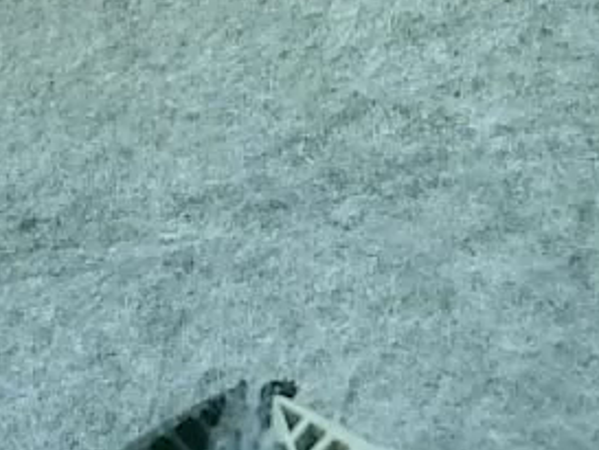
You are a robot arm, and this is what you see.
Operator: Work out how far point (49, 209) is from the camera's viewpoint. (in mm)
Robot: 239 millimetres
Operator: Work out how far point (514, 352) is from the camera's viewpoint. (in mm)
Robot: 179 millimetres
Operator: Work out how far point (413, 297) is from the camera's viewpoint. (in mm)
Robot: 191 millimetres
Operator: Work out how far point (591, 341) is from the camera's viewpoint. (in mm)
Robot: 175 millimetres
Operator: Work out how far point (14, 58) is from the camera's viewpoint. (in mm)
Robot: 270 millimetres
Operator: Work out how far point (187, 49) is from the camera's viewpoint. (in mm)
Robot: 246 millimetres
